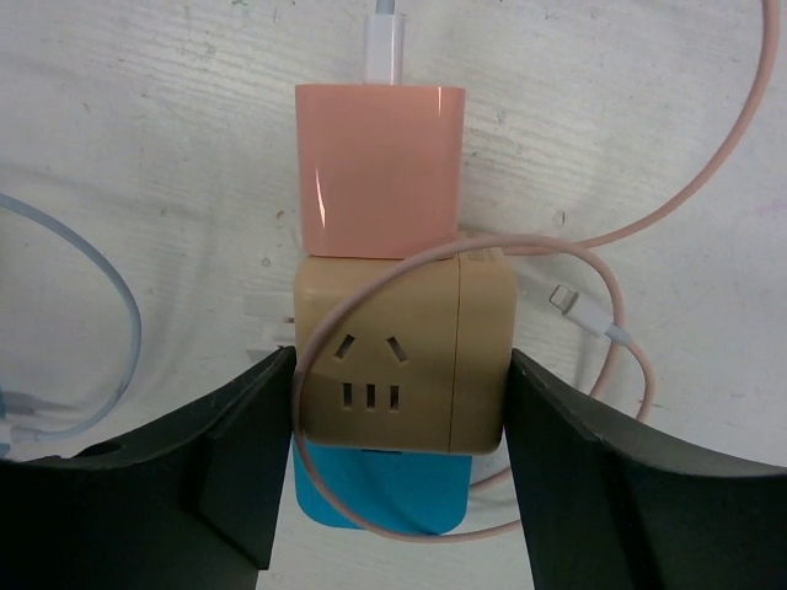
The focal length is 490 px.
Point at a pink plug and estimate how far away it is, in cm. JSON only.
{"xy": [381, 166], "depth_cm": 11.8}
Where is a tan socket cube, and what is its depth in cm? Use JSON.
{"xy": [400, 357], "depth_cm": 12.8}
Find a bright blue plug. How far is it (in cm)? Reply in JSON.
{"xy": [381, 492], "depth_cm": 17.4}
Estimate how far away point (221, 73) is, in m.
0.17
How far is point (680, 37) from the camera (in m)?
0.16
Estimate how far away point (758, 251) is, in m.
0.17
